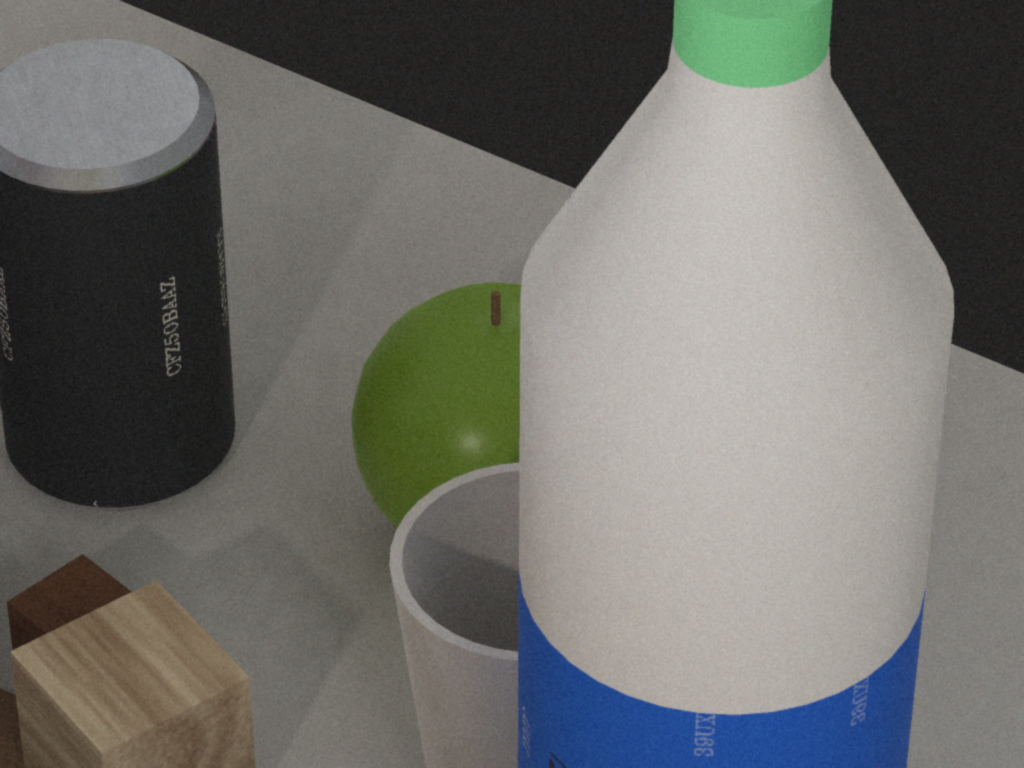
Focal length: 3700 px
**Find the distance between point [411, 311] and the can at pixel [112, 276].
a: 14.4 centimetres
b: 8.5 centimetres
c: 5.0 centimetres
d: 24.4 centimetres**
b

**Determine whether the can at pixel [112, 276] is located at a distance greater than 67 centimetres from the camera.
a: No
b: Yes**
b

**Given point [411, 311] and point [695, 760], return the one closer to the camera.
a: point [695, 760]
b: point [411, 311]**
a

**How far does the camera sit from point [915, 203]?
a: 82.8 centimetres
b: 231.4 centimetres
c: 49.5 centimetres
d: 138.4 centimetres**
b

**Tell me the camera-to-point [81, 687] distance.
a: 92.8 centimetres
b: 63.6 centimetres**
a

